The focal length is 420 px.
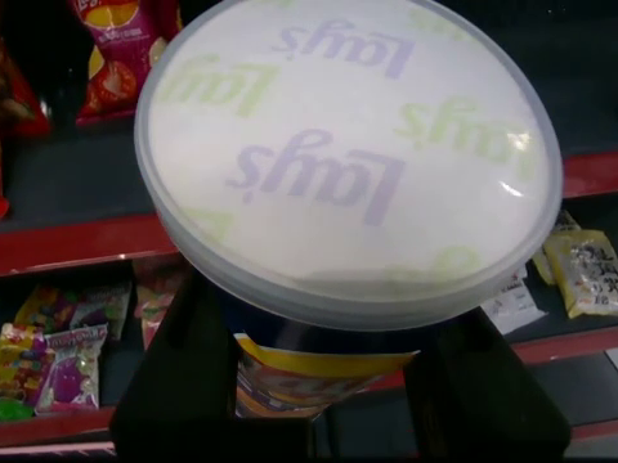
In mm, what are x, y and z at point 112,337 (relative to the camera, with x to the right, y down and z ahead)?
(-352, 192, 726)

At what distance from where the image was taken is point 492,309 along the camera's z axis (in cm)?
74.5

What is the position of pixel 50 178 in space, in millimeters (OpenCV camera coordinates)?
(-267, -55, 418)

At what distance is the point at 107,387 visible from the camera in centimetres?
67.5

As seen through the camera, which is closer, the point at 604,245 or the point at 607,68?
the point at 607,68

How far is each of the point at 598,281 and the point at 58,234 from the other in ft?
2.88

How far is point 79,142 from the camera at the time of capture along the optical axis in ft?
1.53

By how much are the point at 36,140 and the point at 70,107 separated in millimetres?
71

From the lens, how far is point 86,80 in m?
0.56

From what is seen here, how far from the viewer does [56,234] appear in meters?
0.37

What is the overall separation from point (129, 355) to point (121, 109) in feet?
1.44

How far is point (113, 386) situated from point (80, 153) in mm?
422

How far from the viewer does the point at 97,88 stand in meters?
0.47

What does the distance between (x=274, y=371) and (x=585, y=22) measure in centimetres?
76.9

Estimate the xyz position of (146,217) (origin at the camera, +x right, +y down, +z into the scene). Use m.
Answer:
(-0.147, -0.012, 0.370)

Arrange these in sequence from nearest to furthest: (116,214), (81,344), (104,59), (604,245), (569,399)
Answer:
(116,214), (104,59), (81,344), (604,245), (569,399)

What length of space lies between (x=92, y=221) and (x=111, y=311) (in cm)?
46.3

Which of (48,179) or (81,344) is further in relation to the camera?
(81,344)

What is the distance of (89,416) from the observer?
64.9 cm

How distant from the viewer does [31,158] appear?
0.45m

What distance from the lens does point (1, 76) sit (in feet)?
1.52

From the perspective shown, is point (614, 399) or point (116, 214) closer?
point (116, 214)

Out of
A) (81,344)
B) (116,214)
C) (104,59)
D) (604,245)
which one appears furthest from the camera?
(604,245)
